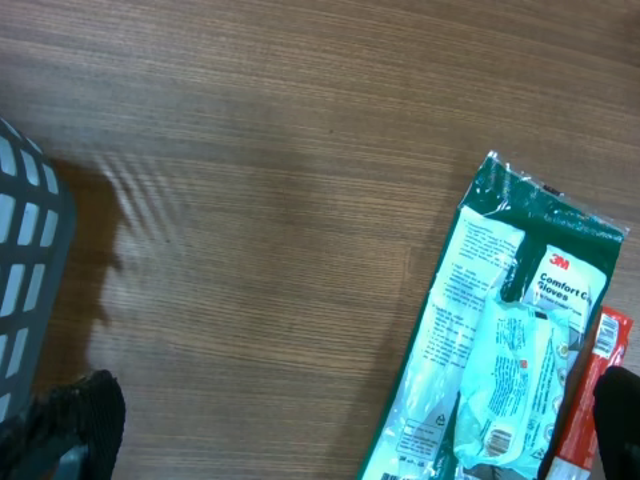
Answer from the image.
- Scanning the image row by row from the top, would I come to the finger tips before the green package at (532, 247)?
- Nope.
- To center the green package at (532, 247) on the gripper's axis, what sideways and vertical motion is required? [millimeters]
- The gripper should go 123 millimeters to the right and 75 millimeters down.
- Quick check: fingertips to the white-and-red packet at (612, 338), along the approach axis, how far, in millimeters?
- The white-and-red packet at (612, 338): 200 millimeters.
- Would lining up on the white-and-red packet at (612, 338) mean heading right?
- yep
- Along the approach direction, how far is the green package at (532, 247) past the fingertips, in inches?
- 8.7 inches from the fingertips.
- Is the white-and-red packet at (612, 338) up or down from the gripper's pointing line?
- The gripper should go down.
